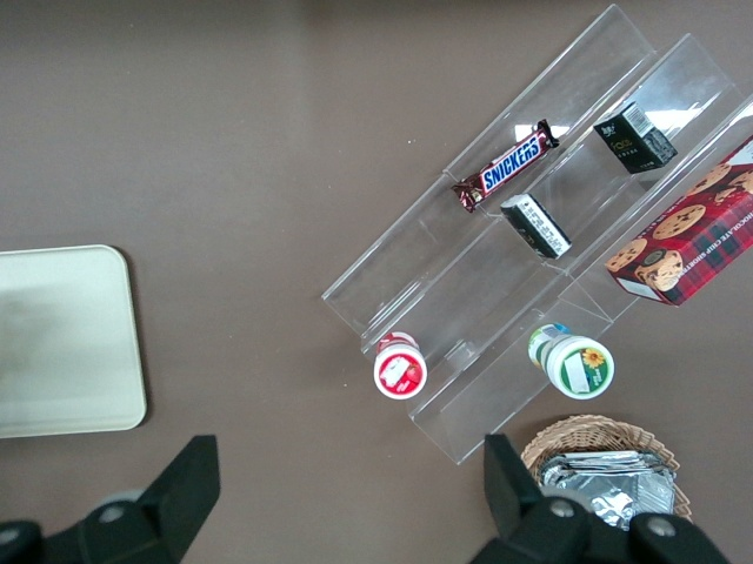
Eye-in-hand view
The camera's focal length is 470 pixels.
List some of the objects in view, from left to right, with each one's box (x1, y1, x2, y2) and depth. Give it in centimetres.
1. clear plastic organizer: [324, 6, 742, 463]; 62.4 cm
2. white red-labeled cup: [374, 331, 427, 400]; 43.4 cm
3. chocolate bar: [452, 120, 559, 213]; 53.1 cm
4. chocolate bar: [501, 194, 572, 258]; 45.7 cm
5. wicker basket: [521, 415, 692, 521]; 62.4 cm
6. white green-labeled cup: [528, 324, 614, 400]; 38.0 cm
7. small black box: [594, 102, 678, 174]; 45.6 cm

